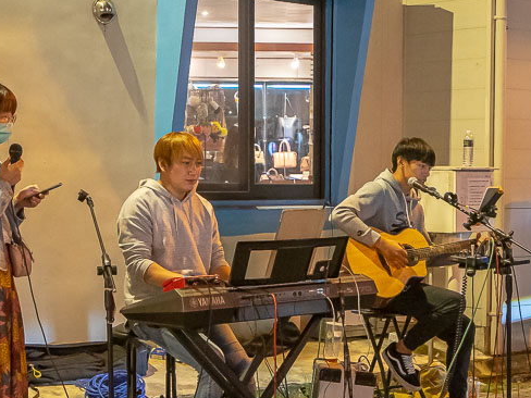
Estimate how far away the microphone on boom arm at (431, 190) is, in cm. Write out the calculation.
Edges: (409, 181), (460, 202)
Actual size ≈ 34.1 cm
Size in the image = sqrt((460 - 409)^2 + (202 - 181)^2) = 55 px
Focal length ≈ 1180 px
Depth = focal length * actual size / size in the image = 1180 * 34.1 / 55 = 731.6 cm
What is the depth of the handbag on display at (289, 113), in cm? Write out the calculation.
Edges: (286, 92), (292, 140)
Actual size ≈ 39.0 cm
Size in the image = sqrt((292 - 286)^2 + (140 - 92)^2) = 48 px
Depth = focal length * actual size / size in the image = 1180 * 39.0 / 48 = 958.8 cm
